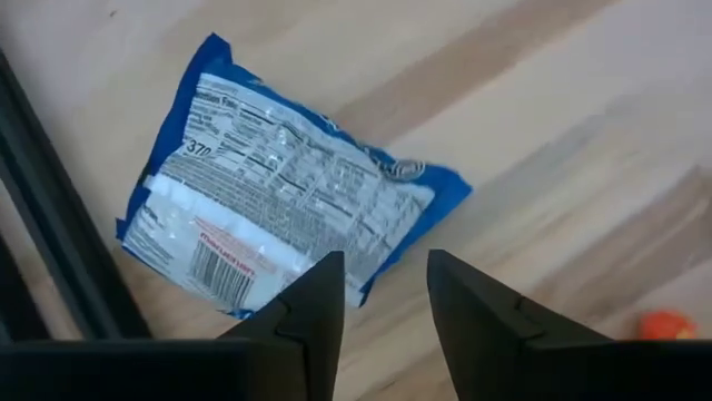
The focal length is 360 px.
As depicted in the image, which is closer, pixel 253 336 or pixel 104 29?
pixel 253 336

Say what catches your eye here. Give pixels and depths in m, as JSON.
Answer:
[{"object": "blue packet", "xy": [278, 223], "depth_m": 0.139}]

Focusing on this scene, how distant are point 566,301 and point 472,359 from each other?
0.434ft

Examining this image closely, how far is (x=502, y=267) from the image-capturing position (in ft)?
0.603

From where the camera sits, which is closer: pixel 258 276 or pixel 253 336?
pixel 253 336

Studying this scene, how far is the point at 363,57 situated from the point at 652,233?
17.4cm

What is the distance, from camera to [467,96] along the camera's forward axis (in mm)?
191

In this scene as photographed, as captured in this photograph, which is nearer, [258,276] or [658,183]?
[258,276]

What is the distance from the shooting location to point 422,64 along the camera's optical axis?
0.638ft

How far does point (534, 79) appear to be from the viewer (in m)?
0.188

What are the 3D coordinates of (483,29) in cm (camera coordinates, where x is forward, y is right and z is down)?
(19.3, 6.7, -9.4)

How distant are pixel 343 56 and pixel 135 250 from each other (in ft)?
0.474

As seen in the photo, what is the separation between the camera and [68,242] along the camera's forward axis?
18.4 cm

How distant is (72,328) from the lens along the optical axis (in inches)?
7.56

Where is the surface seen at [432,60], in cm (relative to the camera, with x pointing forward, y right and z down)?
(19.4, 4.0, -7.7)

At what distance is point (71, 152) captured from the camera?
0.211m

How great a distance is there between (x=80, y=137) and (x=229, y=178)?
0.134m

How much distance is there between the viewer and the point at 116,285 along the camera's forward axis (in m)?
0.190
